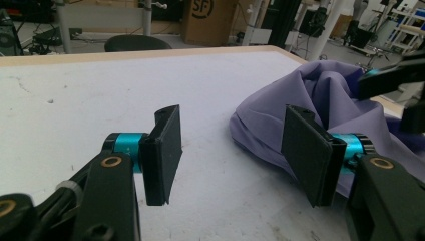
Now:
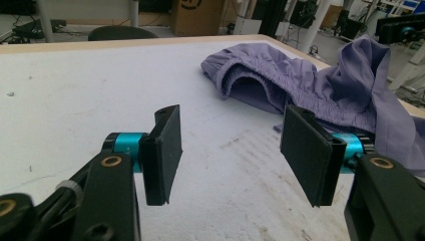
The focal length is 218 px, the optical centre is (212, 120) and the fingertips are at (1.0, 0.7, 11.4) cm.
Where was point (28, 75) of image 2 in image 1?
[63, 84]
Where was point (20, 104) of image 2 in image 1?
[59, 111]
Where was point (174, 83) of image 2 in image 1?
[192, 93]
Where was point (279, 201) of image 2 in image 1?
[289, 204]
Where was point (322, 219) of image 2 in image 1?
[329, 221]
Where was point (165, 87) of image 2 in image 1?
[184, 97]
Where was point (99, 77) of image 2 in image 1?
[124, 87]
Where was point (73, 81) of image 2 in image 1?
[102, 90]
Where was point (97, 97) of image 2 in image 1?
[124, 105]
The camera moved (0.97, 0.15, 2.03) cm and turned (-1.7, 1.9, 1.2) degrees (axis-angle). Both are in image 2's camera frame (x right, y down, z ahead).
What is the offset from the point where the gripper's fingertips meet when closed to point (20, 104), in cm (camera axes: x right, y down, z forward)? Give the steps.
In image 1: (59, 111)
Lens distortion: small
With the camera's turn undone = (59, 111) rotated by (1.7, -1.9, -1.2) degrees = (47, 108)
Parallax in x = 47 - 20 = 27 px
Pixels from centre = 47 - 212 = -165 px
Depth = (focal length * move right - pixels from centre * move ahead) / parallax = (218 * 0.97 - (-165) * 2.03) / 27 = (211.46 - (-334.95)) / 27 = 546.41 / 27 = 20.2 cm
Right of the camera ~ -18.0 cm
Down from the camera ~ -1.4 cm
Offset = (right, down, depth) - fingertips = (-18.0, -1.4, 20.2) - (1.0, 0.7, 11.4) = (-19.0, -2.1, 8.8) cm
Between the fingers? no
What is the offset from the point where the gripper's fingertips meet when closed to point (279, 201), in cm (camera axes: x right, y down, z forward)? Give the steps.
In image 1: (289, 204)
Lens distortion: small
With the camera's turn undone = (289, 204) rotated by (1.7, -1.9, -1.2) degrees = (282, 194)
Parallax in y = 194 - 201 = -7 px, too small to triangulate
Depth ~ 17.4 cm
Right of the camera = (x - centre x) * depth / focal length = (279 - 212) * 17.4 / 218 = 5.3 cm
Down from the camera = (y - centre y) * depth / focal length = (201 - 120) * 17.4 / 218 = 6.5 cm
Offset = (right, down, depth) - fingertips = (5.3, 6.5, 17.4) - (1.0, 0.7, 11.4) = (4.3, 5.8, 6.0) cm
Between the fingers? no
